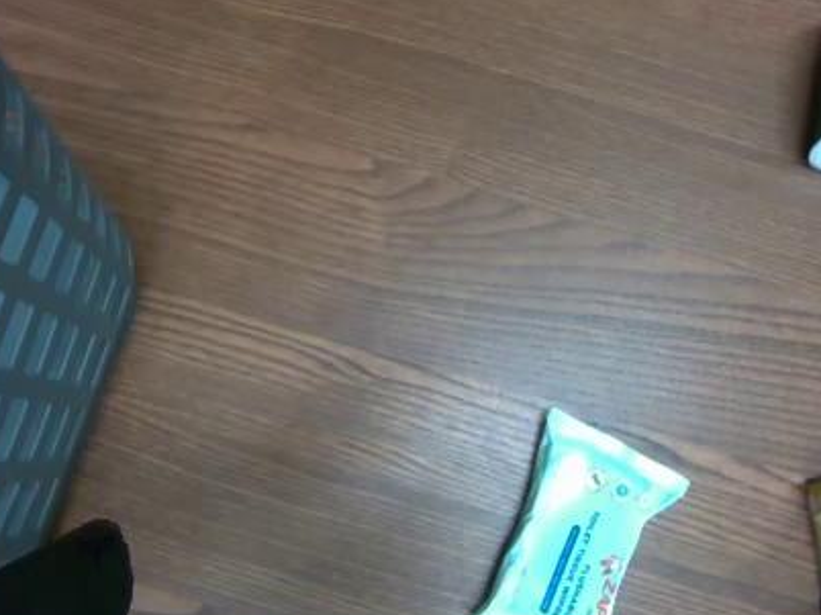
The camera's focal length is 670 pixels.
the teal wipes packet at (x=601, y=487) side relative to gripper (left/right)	right
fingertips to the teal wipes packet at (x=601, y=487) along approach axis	8.8 inches
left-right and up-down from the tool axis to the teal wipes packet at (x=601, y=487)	right 3.0 inches; down 6.8 inches
